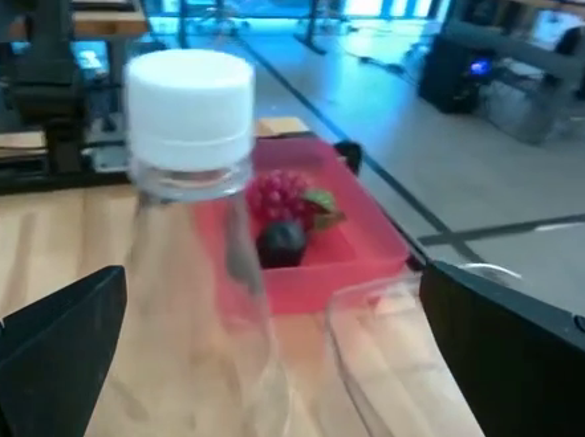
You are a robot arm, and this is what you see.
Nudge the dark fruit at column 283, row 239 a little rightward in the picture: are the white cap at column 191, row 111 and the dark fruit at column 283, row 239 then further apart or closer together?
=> further apart
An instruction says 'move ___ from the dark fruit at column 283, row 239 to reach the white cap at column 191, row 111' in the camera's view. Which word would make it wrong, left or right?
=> right
